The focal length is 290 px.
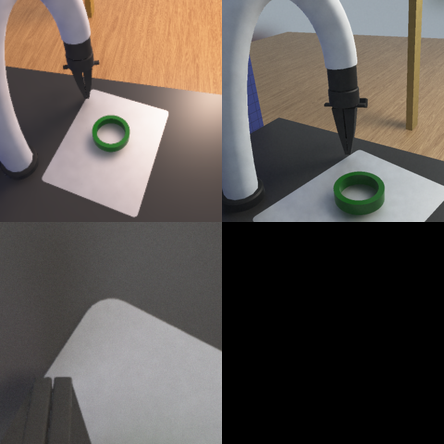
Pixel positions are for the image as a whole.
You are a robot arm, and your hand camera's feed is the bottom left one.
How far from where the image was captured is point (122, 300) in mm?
105

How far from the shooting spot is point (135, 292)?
104 mm

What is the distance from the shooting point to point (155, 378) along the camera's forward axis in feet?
0.414

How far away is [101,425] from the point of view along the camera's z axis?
138 millimetres
